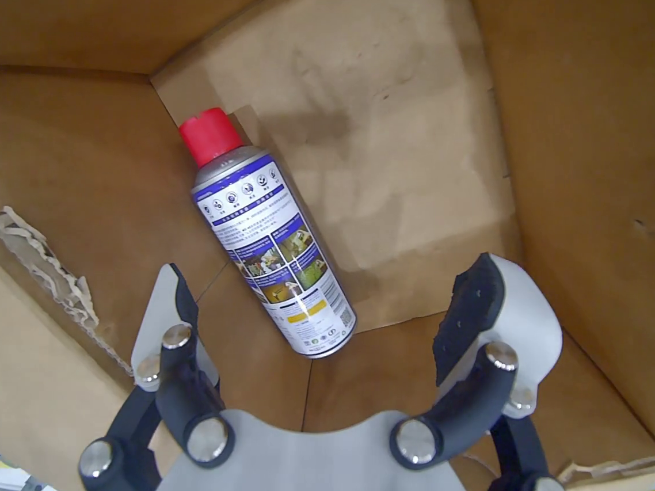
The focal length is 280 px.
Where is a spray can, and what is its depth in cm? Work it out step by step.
Pixel: (270, 245)
Edges: (195, 117), (340, 349)
Size in the image = √((340 - 195)² + (349 - 117)²) = 274 px
True size ≈ 19.5 cm
Depth = focal length · true size / size in the image = 280 · 19.5 / 274 = 19.9 cm
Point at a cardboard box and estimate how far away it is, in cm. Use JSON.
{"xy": [80, 143], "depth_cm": 13.1}
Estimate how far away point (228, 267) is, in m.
0.212
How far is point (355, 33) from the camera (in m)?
0.174
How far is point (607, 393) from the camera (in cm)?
15.4
